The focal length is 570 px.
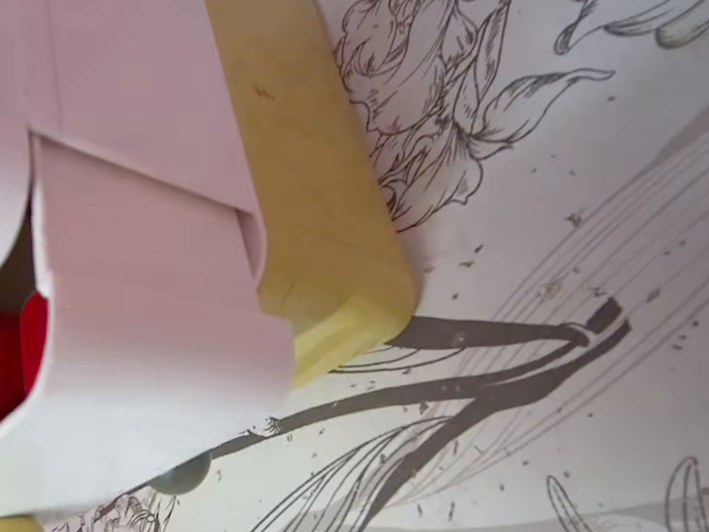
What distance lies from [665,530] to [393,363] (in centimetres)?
8.3

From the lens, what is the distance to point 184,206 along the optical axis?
121mm

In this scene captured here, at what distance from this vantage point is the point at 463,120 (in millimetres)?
205

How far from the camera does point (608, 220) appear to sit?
0.574 ft

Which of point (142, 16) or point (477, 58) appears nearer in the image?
point (142, 16)

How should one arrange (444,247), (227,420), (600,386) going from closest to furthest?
(227,420), (600,386), (444,247)

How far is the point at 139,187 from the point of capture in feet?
0.367

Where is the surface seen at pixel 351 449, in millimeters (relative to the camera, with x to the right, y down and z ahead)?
(-2, 61, 203)

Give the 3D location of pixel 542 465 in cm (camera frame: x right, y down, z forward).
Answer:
(5.0, 5.3, 17.0)

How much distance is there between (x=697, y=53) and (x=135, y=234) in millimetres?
146

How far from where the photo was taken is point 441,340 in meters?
0.194

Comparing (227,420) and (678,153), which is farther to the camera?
(678,153)

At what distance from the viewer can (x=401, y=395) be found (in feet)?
0.646

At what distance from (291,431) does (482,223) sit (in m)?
0.099

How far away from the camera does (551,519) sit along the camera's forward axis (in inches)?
6.54

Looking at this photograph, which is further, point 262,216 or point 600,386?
point 600,386

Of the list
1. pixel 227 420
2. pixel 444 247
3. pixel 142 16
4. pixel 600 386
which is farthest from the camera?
pixel 444 247

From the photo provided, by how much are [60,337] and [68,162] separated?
3.3 centimetres

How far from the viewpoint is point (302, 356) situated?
17.5 cm

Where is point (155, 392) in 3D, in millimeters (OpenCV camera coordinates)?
(-36, 21, 97)

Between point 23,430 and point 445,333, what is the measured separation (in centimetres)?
13.5

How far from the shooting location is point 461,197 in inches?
7.88

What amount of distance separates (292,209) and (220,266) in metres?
0.040
